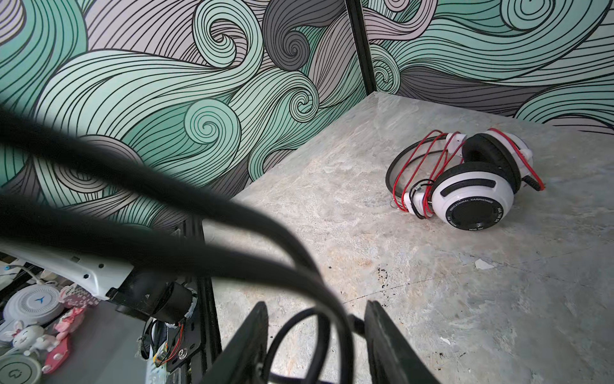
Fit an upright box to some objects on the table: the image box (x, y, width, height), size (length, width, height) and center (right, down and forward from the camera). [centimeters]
- white and black headphones: [386, 128, 159, 103]; [24.2, 17.6, 10.0]; [23.0, -4.0, 37.6] cm

